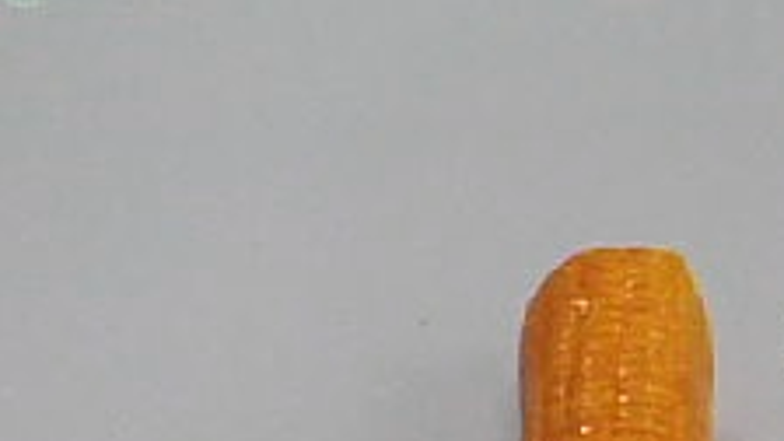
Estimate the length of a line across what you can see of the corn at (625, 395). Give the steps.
Physical size ≈ 4.0 cm
Endpoints: (522, 393), (711, 398)
Size in the image = √((711 − 522)² + (398 − 393)²) = 189 px
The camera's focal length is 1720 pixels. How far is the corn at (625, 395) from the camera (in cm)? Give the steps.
Depth = focal length × physical size ÷ size in the image = 1720 × 4.0 ÷ 189 = 36.4 cm
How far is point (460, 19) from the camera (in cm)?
63.5
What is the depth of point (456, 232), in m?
0.50
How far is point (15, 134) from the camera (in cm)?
58.3
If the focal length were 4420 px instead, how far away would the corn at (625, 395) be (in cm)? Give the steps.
Depth = focal length × physical size ÷ size in the image = 4420 × 4.0 ÷ 189 = 93.5 cm
